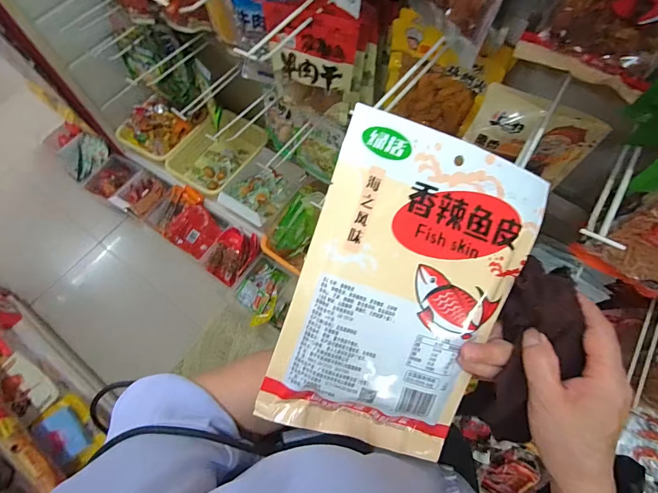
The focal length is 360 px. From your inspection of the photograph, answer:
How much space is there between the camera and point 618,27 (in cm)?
39.8

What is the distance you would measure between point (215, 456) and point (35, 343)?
1.403 m

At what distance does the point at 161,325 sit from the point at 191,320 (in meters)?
0.132

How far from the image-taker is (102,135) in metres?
1.426

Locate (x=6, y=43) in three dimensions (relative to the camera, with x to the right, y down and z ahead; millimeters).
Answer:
(-1030, -650, 1147)

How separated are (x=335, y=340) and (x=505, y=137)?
17.98 inches

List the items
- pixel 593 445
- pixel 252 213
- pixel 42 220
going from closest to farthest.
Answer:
1. pixel 593 445
2. pixel 252 213
3. pixel 42 220

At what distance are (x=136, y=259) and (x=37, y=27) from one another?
90.1 cm

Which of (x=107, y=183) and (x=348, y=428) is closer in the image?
(x=348, y=428)

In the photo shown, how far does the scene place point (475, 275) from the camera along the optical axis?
0.282 metres

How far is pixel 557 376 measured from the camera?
0.269 meters

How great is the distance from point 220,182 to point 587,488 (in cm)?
137.8

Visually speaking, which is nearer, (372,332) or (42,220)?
(372,332)

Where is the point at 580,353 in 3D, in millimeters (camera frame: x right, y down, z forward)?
(191, 82, 273)

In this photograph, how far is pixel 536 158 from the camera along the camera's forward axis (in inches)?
22.52

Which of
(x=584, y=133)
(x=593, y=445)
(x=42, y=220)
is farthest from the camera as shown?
(x=42, y=220)

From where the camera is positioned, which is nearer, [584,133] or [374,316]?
[374,316]

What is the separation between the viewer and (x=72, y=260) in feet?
4.964

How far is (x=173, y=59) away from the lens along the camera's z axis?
1090mm

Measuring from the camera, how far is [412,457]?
30.6 centimetres

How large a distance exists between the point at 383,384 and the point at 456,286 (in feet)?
0.313

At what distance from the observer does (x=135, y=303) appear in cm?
164.8

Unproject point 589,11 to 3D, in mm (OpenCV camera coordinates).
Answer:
(301, -271, 415)
